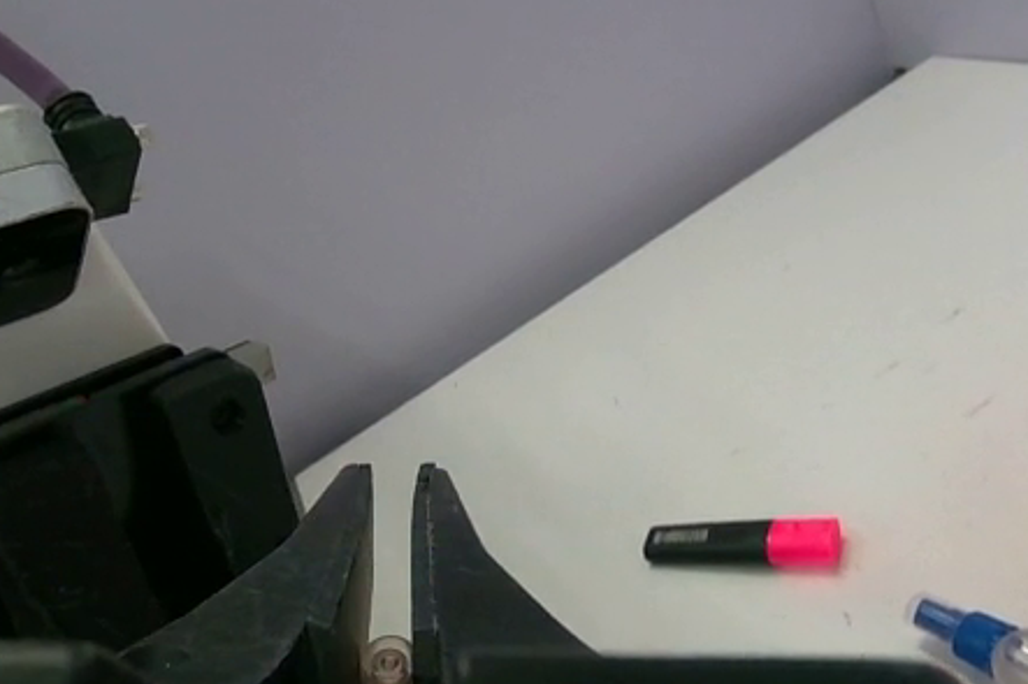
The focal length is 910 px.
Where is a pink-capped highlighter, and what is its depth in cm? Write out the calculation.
Pixel: (799, 543)
Endpoints: (646, 544), (843, 544)
Apparent size = 843 - 646 = 197 px
Real size: about 10.4 cm
Depth = focal length * real size / apparent size = 910 * 10.4 / 197 = 48.0 cm
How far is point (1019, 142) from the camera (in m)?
0.655
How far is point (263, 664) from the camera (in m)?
0.071
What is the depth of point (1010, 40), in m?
0.747
